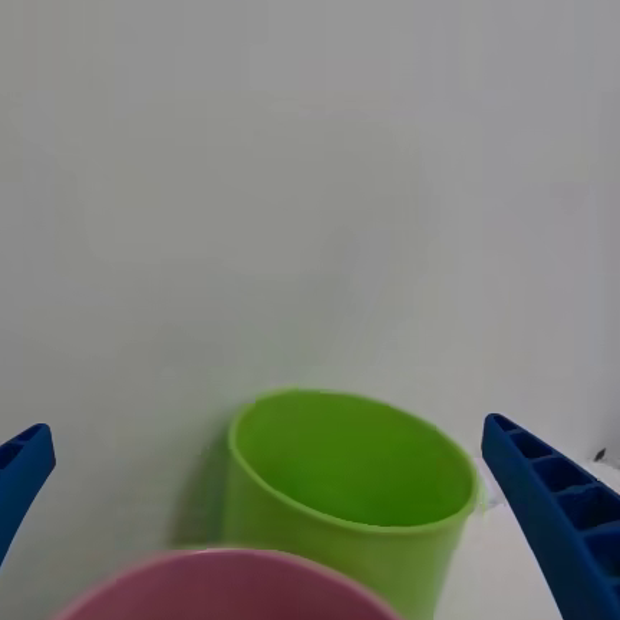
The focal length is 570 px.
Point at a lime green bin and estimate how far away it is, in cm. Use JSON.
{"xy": [346, 505], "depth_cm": 44.6}
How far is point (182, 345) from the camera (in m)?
0.37
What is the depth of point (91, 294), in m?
0.33
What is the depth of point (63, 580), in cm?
37.3
